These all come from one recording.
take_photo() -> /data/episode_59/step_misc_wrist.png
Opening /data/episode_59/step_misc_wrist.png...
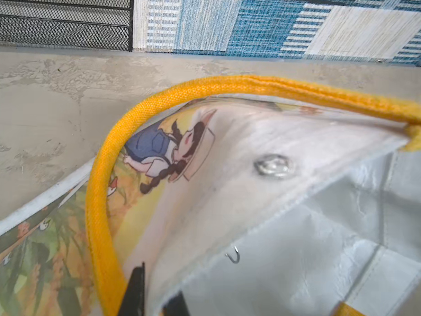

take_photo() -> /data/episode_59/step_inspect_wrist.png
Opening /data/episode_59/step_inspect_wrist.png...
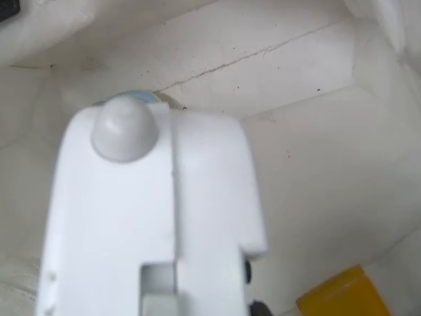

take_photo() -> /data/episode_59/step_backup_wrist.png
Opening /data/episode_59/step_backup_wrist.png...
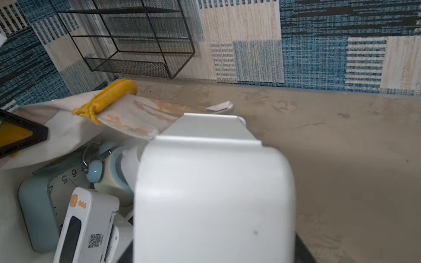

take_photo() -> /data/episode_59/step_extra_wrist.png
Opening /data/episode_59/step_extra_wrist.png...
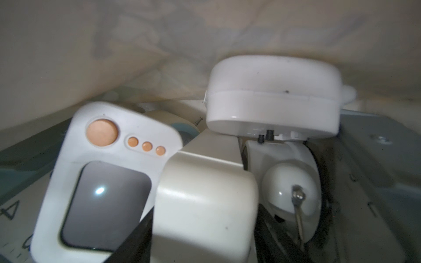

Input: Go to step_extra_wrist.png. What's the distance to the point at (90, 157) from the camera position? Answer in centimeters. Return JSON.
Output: {"estimate_cm": 8.3}
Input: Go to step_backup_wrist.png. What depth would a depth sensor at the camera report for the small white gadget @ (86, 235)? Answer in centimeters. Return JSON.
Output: {"estimate_cm": 31.6}
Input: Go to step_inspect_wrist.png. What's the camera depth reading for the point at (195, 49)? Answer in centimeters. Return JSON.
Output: {"estimate_cm": 36.4}
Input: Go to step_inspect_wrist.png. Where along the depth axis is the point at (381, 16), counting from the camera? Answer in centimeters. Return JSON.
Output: {"estimate_cm": 16.6}
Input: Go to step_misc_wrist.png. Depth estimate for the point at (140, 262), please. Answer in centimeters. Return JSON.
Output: {"estimate_cm": 10.0}
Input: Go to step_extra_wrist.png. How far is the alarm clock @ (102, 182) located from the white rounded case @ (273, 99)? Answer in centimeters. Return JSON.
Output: {"estimate_cm": 10.5}
